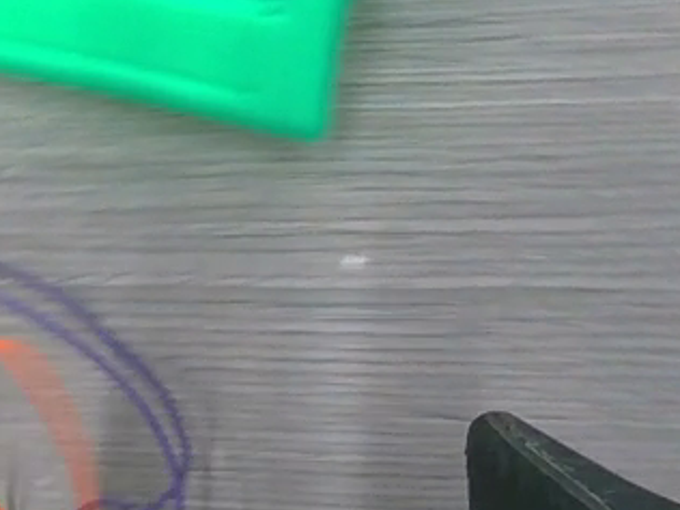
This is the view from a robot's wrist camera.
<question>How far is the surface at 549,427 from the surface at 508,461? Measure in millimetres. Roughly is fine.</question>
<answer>86 millimeters</answer>
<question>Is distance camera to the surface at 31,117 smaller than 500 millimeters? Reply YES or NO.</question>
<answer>YES</answer>
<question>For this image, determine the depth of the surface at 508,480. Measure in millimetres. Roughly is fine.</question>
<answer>129 millimeters</answer>
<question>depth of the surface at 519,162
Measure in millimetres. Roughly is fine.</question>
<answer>231 millimeters</answer>
